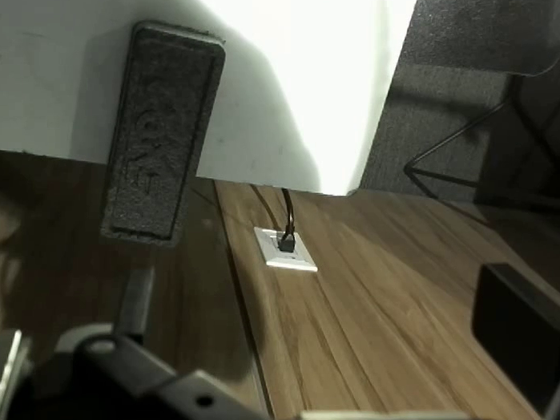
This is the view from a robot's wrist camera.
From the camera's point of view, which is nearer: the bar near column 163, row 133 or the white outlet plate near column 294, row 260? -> the bar
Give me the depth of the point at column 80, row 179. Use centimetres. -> about 114.7 centimetres
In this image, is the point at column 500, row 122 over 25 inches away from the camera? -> yes
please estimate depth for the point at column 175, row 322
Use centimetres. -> about 72.9 centimetres
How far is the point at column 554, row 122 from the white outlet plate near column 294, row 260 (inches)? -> about 35.9 inches
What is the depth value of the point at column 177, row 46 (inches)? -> about 12.4 inches
